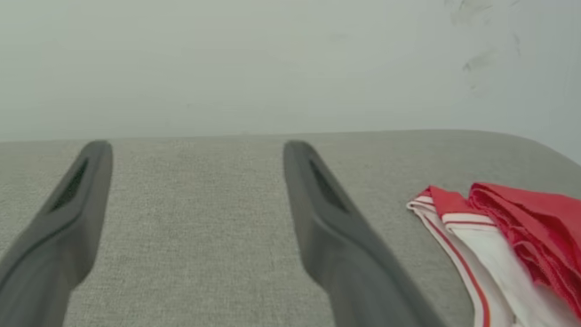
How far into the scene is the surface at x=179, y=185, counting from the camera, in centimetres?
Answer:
About 39.4 cm.
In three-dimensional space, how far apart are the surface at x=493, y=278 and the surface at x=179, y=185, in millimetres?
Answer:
About 246 mm.
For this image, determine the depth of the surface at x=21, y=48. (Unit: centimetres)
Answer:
About 60.6 cm.
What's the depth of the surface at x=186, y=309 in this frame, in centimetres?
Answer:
About 26.9 cm.
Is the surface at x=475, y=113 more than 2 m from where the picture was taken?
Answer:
Nope.
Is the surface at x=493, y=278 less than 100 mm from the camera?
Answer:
Nope.
